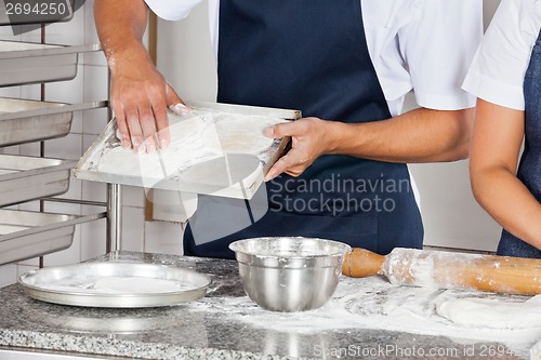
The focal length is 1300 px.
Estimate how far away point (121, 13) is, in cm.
275.6
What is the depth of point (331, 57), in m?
2.649
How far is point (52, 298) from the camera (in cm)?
208.8
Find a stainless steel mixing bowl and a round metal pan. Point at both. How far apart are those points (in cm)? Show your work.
Stainless steel mixing bowl: at (289, 270), depth ≈ 207.8 cm
Round metal pan: at (92, 272), depth ≈ 227.4 cm
Offset in the image plane ≈ 34.2 cm
Depth offset = 227.4 − 207.8 = 19.6 cm
Distance = √(offset in the image plane² + depth offset²) = √(34.2² + 19.6²) = 39.4 cm
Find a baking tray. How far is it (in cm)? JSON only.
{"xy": [193, 171], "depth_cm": 237.2}
